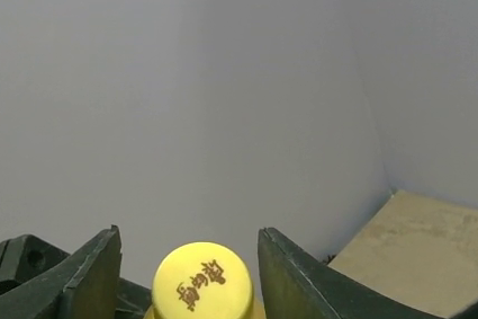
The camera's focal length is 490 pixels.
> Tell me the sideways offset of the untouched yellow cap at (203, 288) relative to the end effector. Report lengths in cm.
right: 0.4 centimetres
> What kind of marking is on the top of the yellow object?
It has dark brown characters or lettering printed across it.
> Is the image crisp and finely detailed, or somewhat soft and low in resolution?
The image is somewhat soft and low in resolution.
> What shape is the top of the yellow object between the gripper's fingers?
Round
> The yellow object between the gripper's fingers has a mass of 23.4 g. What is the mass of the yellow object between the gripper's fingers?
23.4 g
